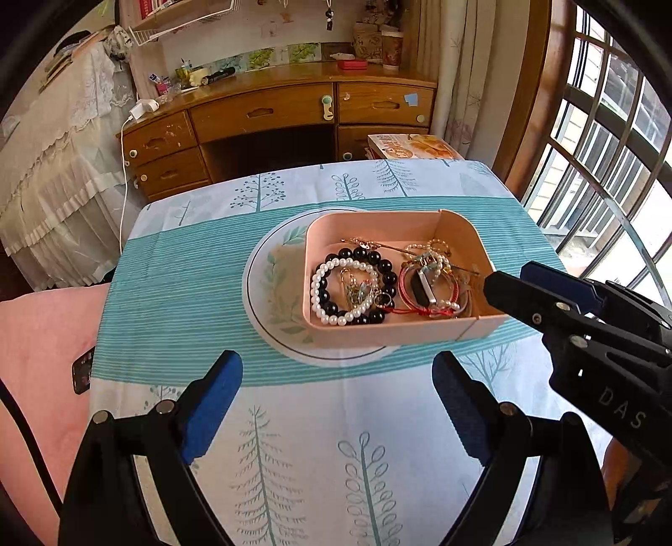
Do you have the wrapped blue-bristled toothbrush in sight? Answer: nope
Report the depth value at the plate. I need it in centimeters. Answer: roughly 25.1cm
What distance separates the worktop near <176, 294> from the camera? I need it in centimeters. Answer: roughly 26.5cm
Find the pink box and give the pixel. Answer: <395, 332>
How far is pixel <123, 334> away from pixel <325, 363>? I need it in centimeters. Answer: roughly 25.3cm
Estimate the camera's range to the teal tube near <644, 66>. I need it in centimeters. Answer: I can't see the teal tube here.
